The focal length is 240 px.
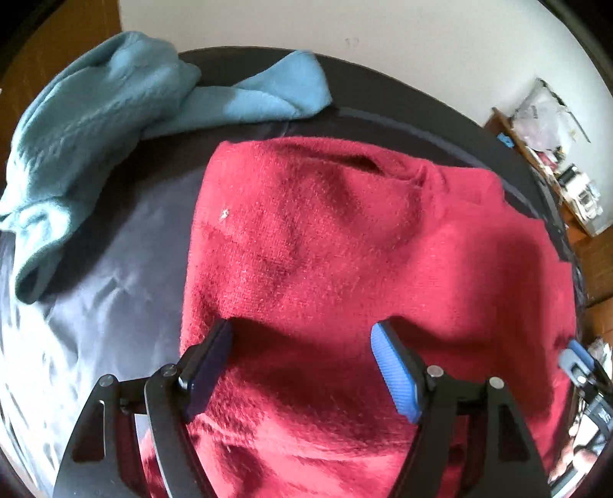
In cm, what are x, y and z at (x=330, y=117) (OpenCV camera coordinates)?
(2.8, -14.6, 21.0)

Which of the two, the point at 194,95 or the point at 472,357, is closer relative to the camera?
the point at 472,357

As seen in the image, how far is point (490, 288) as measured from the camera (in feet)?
0.39

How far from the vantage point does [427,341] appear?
0.11 metres

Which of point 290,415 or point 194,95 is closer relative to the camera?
point 290,415

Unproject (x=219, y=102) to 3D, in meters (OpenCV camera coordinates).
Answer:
(-0.082, -0.154, 0.183)

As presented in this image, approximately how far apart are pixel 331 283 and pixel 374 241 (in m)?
0.04

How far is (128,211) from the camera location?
0.471 ft

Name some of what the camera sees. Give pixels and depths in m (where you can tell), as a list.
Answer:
- dark bed cover [115,245]: 0.133 m
- blue garment [95,126]
- red fleece garment [325,249]: 0.128 m

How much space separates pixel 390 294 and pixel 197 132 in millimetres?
211

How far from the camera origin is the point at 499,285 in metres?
0.12

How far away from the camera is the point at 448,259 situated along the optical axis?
5.01 inches

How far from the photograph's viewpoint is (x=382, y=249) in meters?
0.13

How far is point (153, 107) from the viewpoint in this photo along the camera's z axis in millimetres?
146

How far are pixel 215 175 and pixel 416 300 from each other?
14.6cm

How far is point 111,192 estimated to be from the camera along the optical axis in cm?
14.7

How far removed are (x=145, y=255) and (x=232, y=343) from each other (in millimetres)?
88

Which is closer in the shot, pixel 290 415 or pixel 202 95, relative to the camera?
pixel 290 415
